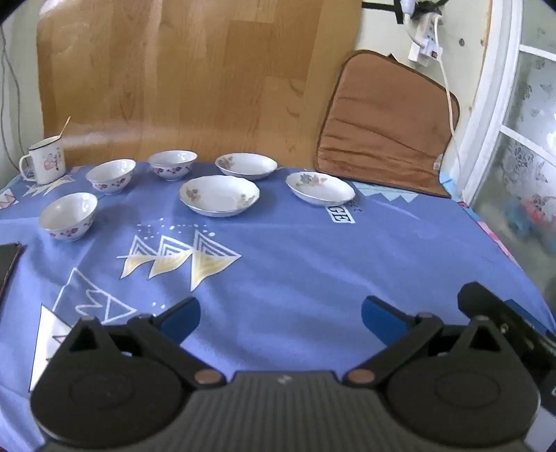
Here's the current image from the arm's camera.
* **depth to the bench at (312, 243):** 0.324 m
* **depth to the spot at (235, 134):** 0.532 m
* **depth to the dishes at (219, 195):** 0.385 m
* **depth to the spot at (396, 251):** 0.331 m
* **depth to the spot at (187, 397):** 0.051 m
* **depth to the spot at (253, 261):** 0.283 m
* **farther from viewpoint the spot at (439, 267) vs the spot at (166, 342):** The spot at (439, 267)
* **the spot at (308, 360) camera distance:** 0.199 m
